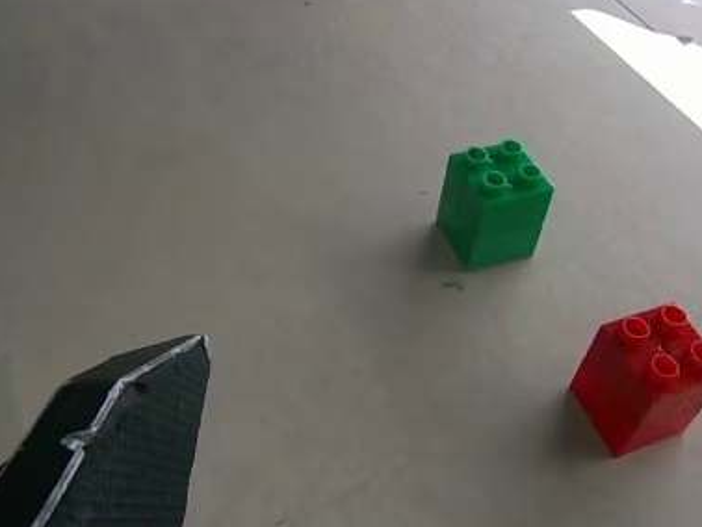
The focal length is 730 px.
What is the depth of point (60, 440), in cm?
6.9
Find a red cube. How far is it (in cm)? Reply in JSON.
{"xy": [637, 385], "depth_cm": 22.1}
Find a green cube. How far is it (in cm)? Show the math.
Pixel: (496, 192)
Edges: (481, 147), (507, 261)
Apparent size = √((507 − 481)² + (261 − 147)²) = 117 px
Physical size ≈ 4.6 cm
Depth = focal length × physical size / apparent size = 730 × 4.6 / 117 = 28.7 cm
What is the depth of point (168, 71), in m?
0.353
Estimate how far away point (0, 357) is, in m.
0.242
